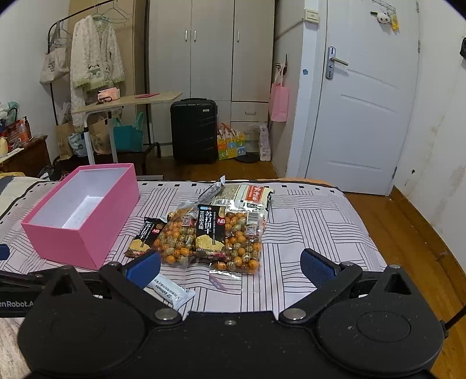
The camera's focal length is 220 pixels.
Where, left or right, would the pink box located at (x=67, y=229) be in a top-bottom flipped copy of the picture?

left

If the black suitcase located at (x=193, y=116) rested centered on top of the black cracker packet located at (x=211, y=219), would it hide the black cracker packet located at (x=211, y=219) from a camera looking straight down?

yes

A hand reaching in from which edge of the photo is more likely to knock the pink box located at (x=67, y=229), right or left?

left

Which one could be packed into the other's tight-fitting case, the black suitcase located at (x=193, y=116) or the black cracker packet located at (x=211, y=219)?

the black cracker packet

